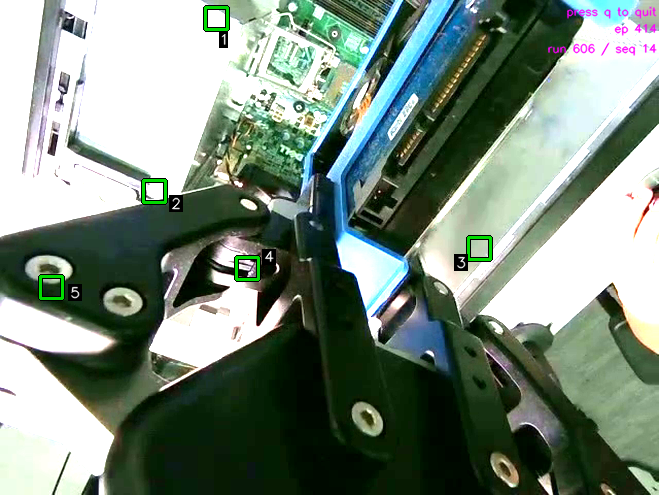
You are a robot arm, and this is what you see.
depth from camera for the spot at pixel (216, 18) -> 24.0 cm
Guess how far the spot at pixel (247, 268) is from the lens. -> 11.1 cm
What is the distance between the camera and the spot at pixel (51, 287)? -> 6.3 cm
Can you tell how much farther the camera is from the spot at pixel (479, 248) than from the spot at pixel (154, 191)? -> 4.9 cm
